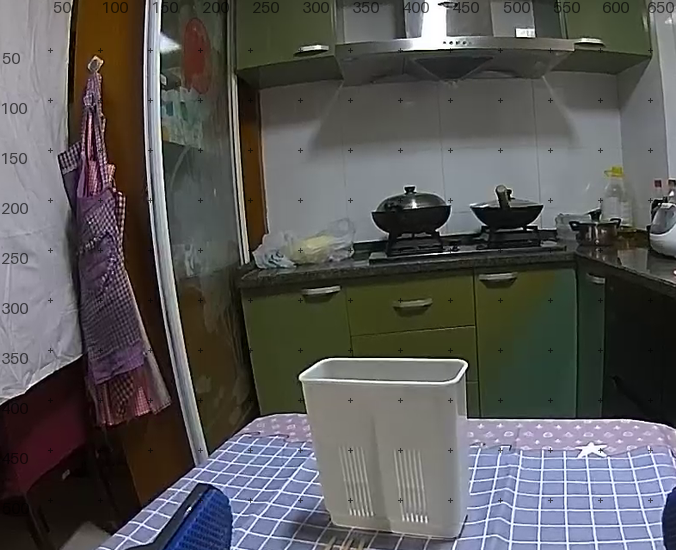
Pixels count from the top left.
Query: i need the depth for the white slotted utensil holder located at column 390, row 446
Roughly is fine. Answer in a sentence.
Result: The white slotted utensil holder located at column 390, row 446 is at a depth of 0.4 m.
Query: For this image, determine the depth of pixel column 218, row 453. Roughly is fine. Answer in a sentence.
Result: The range from the camera to pixel column 218, row 453 is 0.7 m.
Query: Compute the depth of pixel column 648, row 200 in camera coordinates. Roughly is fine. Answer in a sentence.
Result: From the look of it, pixel column 648, row 200 is 2.0 m from the camera.
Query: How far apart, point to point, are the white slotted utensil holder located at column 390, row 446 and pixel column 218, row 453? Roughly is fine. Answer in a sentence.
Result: The 3D distance between the white slotted utensil holder located at column 390, row 446 and pixel column 218, row 453 comes to 0.3 m.
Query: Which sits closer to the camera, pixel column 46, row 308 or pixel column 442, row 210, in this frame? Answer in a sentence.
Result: Depth-wise, of pixel column 46, row 308 and pixel column 442, row 210, the nearer is pixel column 46, row 308.
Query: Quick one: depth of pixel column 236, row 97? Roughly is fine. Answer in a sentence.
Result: Pixel column 236, row 97 appears at a camera distance of 2.1 m.
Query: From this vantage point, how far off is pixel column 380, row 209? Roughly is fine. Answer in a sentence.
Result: Pixel column 380, row 209 lies at roughly 2.1 m from the camera.
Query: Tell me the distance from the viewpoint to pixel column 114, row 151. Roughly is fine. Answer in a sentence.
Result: Seen from the camera, pixel column 114, row 151 lies at a depth of 1.4 m.
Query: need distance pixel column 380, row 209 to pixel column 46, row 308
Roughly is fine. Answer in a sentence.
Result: In the real scene, pixel column 380, row 209 and pixel column 46, row 308 are separated by 1.3 m, point to point.
